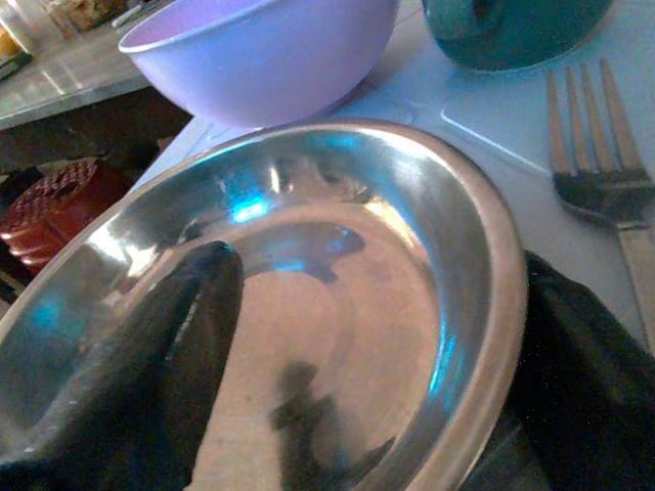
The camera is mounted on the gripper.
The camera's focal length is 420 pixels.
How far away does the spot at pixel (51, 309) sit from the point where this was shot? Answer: Approximately 0.152 metres.
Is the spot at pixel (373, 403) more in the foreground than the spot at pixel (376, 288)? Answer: Yes.
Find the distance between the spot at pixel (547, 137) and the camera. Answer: That's 0.135 metres.
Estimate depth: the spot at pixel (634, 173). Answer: It's 0.109 metres away.
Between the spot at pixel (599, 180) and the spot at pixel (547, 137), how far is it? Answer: I get 0.030 metres.
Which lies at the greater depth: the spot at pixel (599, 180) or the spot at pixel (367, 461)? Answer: It would be the spot at pixel (599, 180).
